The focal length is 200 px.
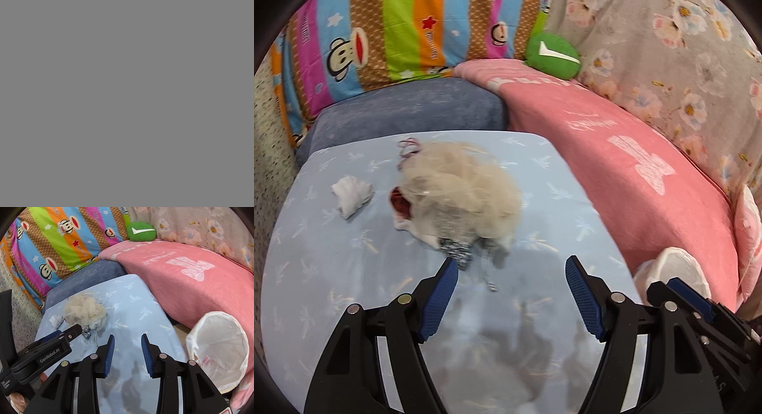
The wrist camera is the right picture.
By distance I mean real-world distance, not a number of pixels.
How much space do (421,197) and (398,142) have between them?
256 millimetres

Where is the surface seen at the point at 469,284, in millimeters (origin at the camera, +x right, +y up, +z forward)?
(-52, -92, 220)

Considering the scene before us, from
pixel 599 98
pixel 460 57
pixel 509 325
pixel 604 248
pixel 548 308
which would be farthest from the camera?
pixel 599 98

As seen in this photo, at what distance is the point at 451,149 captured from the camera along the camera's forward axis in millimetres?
235

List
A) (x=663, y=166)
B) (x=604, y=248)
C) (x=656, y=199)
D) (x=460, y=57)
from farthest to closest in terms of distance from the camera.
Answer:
(x=460, y=57) → (x=663, y=166) → (x=656, y=199) → (x=604, y=248)

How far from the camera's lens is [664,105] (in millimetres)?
655

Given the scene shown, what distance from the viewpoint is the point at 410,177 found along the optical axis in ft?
0.67

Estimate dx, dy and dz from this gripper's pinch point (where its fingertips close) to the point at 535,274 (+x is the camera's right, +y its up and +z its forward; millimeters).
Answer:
(30, -52, 115)

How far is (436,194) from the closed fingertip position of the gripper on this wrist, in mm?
123

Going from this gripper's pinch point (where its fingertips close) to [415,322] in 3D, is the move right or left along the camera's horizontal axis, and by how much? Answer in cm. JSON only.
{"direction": "left", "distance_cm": 3.9}

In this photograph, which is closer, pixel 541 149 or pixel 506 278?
pixel 506 278

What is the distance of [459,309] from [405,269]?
3.31 inches

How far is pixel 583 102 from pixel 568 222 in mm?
613

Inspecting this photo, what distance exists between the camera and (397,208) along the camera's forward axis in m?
0.22

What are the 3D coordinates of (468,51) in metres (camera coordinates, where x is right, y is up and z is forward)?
(-0.218, 0.773, 0.721)

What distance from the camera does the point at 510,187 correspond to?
0.23 meters

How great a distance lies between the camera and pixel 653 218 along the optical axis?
0.37 metres

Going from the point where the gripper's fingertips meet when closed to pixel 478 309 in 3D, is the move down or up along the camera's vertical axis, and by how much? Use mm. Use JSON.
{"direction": "down", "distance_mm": 82}

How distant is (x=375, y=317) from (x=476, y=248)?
191 mm

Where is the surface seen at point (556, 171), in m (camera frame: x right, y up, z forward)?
(0.091, 0.077, 0.399)

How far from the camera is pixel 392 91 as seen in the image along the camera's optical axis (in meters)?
0.59

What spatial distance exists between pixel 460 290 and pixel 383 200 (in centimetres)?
19.1

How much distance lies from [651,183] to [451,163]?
448 mm

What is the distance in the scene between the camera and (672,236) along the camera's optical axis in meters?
0.34

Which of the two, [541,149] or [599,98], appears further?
[599,98]

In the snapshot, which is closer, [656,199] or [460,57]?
[656,199]

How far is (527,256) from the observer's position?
262 millimetres
